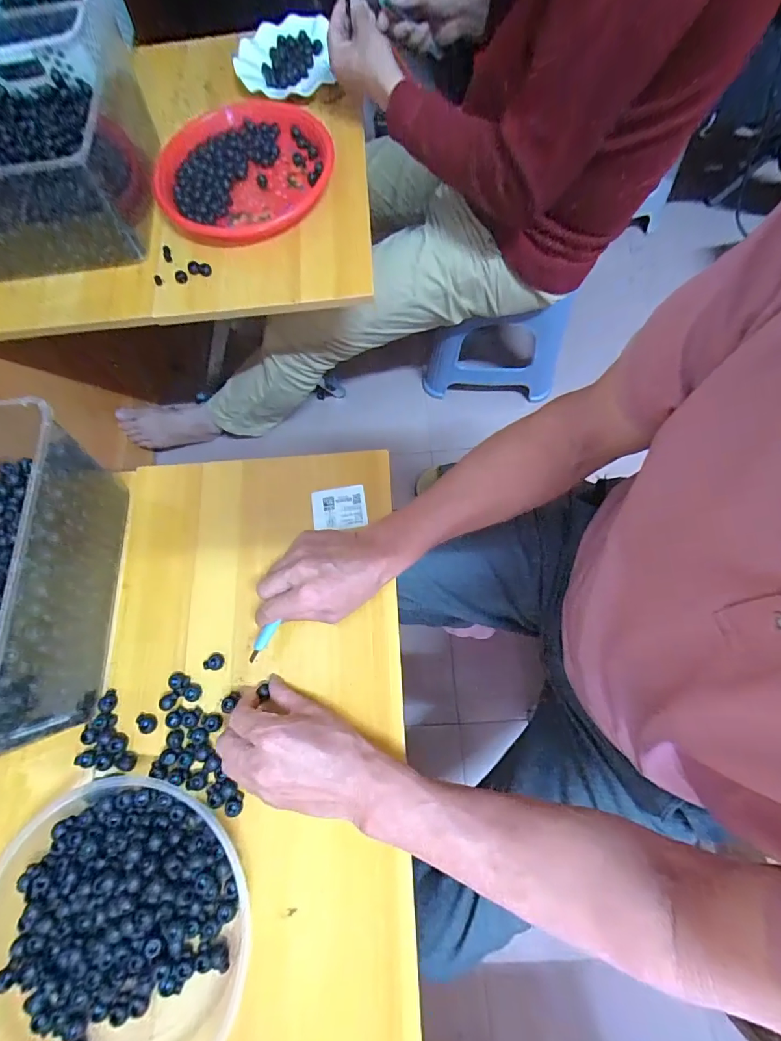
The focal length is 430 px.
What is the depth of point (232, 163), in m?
0.573
